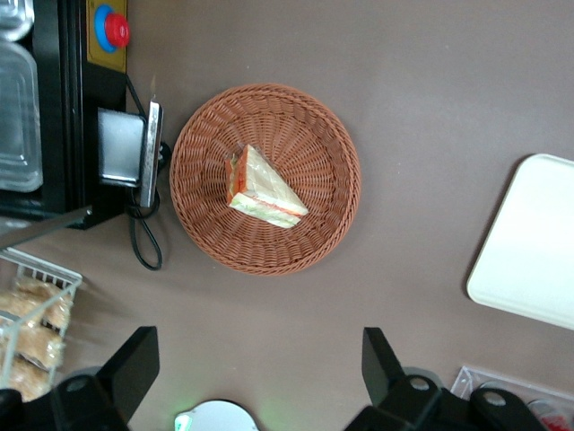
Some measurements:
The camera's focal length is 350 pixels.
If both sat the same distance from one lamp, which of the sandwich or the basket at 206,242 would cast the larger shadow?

the basket

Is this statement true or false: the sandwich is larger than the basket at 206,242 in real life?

false

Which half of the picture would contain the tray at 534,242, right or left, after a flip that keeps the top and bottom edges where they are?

left

